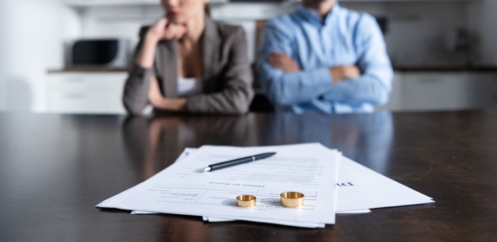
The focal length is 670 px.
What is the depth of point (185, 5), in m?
2.038
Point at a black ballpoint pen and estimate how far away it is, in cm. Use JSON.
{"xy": [237, 161], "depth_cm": 91.9}
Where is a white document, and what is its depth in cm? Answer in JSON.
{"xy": [240, 181], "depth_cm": 82.3}
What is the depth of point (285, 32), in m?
2.282
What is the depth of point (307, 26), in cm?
226.4
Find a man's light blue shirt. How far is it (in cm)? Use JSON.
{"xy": [323, 56], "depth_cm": 226.4}
